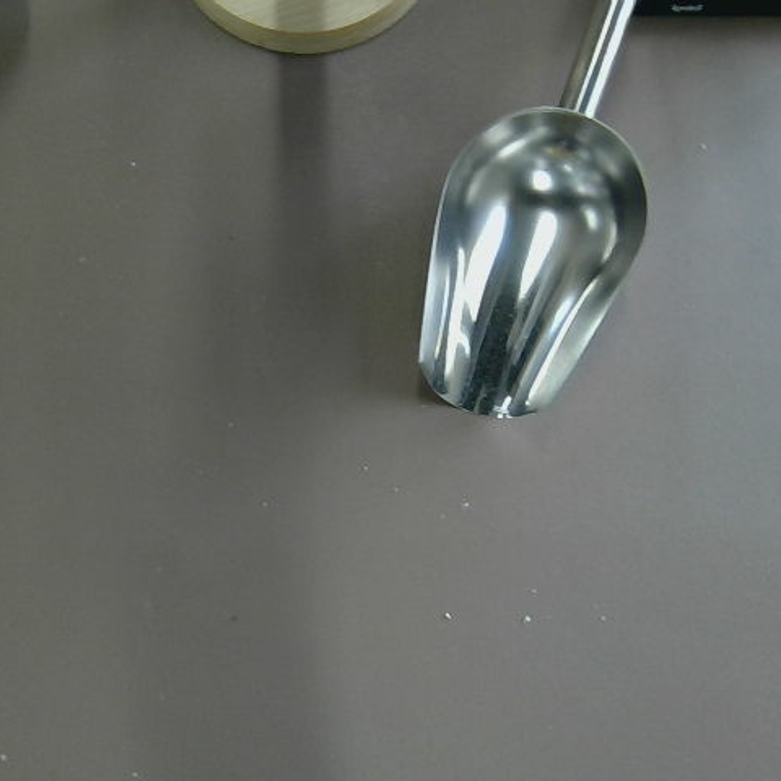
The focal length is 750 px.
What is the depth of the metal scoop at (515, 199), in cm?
35.3
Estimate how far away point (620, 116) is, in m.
0.40
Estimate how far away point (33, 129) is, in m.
0.40
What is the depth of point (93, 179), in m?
0.40
